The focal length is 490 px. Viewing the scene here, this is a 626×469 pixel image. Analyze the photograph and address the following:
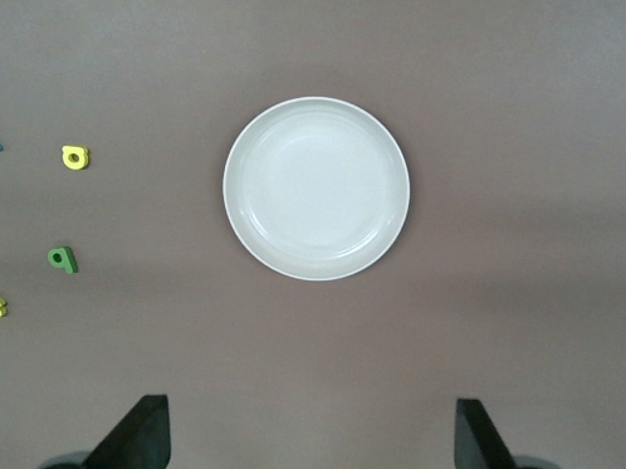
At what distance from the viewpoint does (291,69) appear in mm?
509

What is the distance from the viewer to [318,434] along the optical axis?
632mm

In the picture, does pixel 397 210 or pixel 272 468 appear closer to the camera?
pixel 397 210

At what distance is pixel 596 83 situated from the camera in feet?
1.58

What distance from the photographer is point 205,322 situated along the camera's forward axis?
1.970ft

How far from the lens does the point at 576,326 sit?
21.95 inches

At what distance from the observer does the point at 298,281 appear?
1.885 ft

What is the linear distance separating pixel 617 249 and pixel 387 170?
0.28 meters

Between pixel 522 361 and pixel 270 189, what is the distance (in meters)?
0.37

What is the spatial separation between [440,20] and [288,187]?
235mm

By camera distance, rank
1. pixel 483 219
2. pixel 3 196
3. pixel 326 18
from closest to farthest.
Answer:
pixel 326 18 → pixel 483 219 → pixel 3 196

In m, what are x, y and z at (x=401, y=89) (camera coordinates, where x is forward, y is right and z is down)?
(0.504, 0.093, -0.152)

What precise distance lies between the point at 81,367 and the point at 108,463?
22.92 inches

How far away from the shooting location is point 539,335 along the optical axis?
565mm

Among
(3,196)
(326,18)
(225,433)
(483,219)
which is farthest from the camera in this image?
(225,433)

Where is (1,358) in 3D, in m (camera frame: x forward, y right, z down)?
(0.639, -0.391, 0.157)

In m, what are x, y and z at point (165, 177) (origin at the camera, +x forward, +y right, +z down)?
(0.554, -0.164, -0.063)

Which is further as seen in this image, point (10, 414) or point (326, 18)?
point (10, 414)

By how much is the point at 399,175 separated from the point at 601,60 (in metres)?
0.24

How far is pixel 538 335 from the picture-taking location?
0.56m

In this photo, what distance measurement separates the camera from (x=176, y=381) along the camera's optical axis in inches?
24.67

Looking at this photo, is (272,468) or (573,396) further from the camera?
(272,468)

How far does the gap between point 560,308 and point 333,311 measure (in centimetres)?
26.8
